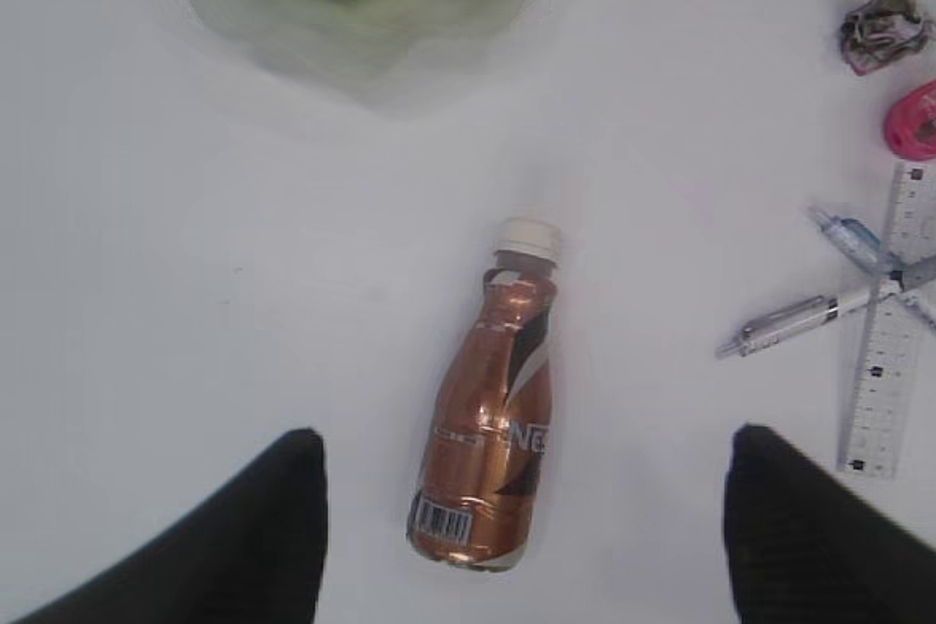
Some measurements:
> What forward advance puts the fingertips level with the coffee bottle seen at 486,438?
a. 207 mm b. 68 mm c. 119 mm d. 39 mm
a
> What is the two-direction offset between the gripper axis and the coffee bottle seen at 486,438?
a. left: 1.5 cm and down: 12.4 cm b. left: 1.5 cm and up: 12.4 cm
a
